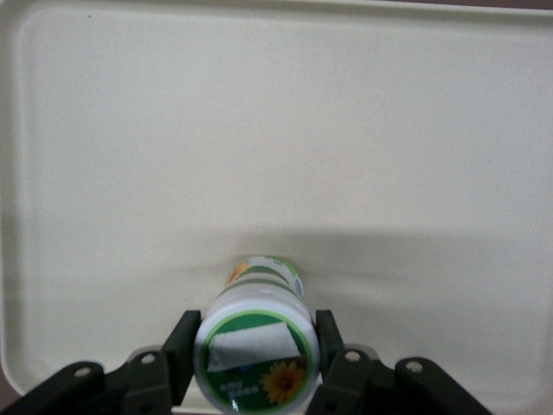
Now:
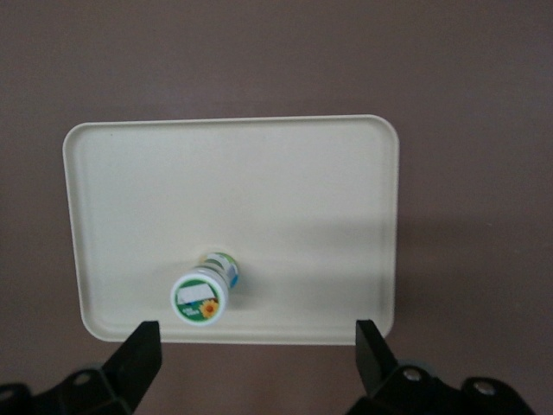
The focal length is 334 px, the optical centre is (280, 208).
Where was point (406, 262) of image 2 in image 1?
out of view
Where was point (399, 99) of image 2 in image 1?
out of view
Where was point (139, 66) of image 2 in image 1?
out of view
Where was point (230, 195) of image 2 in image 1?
[305, 149]
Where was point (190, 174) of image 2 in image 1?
[234, 103]
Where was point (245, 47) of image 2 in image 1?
out of view
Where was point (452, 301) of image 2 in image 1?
out of view
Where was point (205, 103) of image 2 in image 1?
out of view
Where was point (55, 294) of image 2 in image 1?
out of view
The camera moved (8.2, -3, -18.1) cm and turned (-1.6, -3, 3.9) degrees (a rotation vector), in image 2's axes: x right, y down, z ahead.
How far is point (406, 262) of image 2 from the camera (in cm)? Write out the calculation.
In image 1: out of view, so can't triangulate
Estimated depth ≈ 39.1 cm
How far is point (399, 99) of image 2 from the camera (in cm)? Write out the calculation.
In image 1: out of view, so can't triangulate
Estimated depth ≈ 36.5 cm
